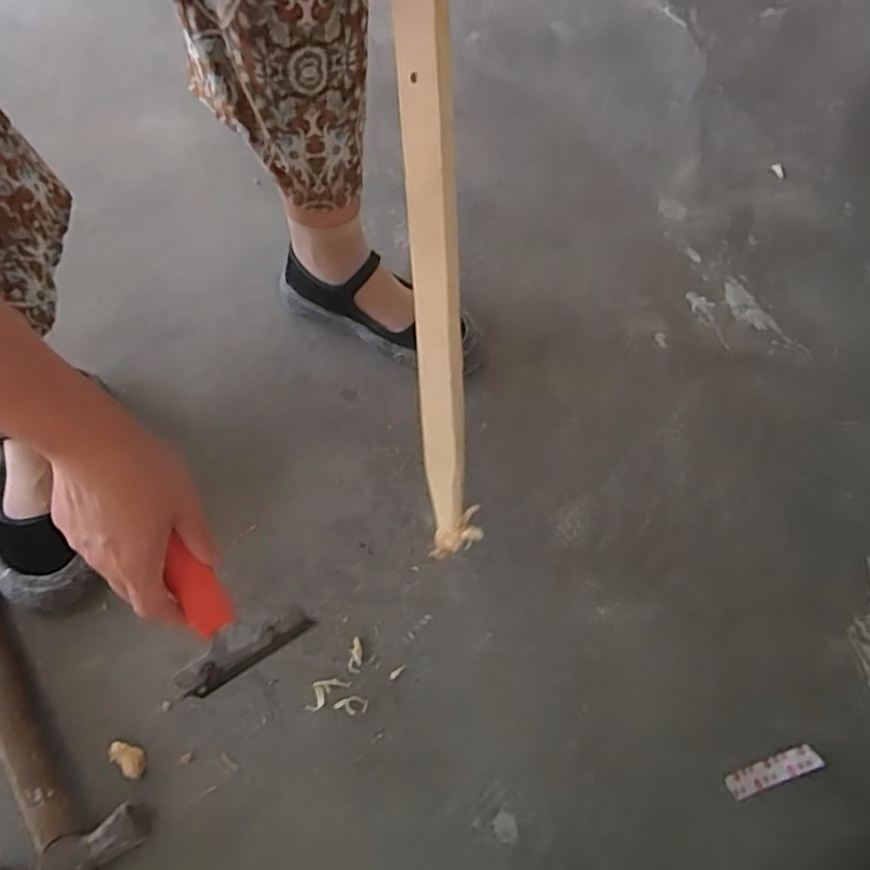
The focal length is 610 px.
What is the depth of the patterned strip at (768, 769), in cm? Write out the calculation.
Edge pixels: (727, 790), (818, 753)
Physical size ≈ 7.6 cm
Size in the image = √((818 − 727)² + (790 − 753)²) = 98 px
Depth = focal length × physical size ÷ size in the image = 610 × 7.6 ÷ 98 = 47.3 cm
